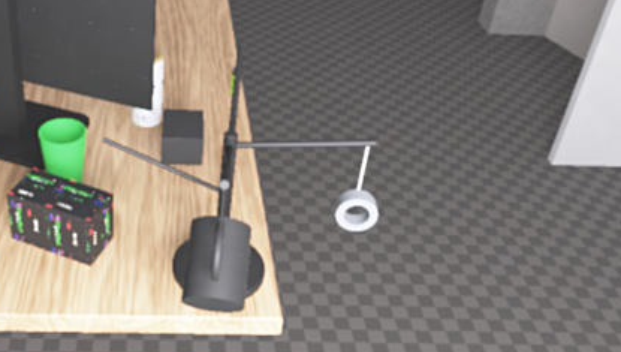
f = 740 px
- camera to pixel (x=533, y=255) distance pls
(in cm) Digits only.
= 222.1
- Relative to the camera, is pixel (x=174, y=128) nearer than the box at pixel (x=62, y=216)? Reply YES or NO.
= NO.
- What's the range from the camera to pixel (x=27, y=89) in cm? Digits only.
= 131.7
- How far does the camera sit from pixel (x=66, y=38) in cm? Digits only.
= 107.5
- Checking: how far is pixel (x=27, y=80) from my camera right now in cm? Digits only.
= 113.6
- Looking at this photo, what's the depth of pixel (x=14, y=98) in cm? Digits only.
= 112.9
